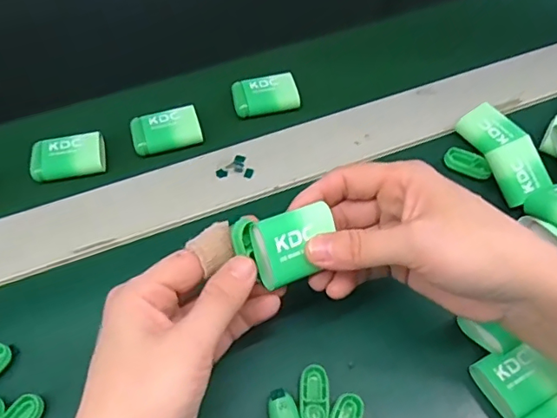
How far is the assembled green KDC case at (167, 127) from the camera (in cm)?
38.6
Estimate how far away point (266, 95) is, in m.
0.401
